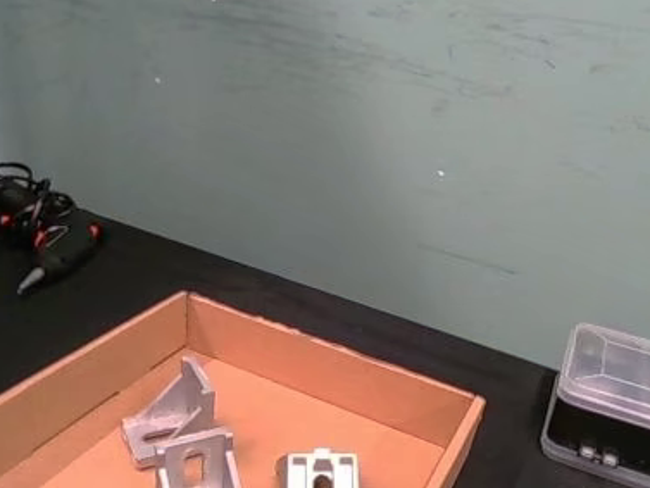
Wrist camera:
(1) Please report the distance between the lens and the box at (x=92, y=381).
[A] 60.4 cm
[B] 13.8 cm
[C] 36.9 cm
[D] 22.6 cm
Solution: [C]
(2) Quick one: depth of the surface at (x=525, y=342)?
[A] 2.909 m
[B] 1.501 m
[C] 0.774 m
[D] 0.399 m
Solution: [C]
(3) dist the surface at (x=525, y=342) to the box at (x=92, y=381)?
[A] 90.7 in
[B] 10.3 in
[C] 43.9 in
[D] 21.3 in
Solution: [D]
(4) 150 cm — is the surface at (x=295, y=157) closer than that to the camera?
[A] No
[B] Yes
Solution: [B]
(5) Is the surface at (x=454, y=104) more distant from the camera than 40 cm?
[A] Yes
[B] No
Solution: [A]
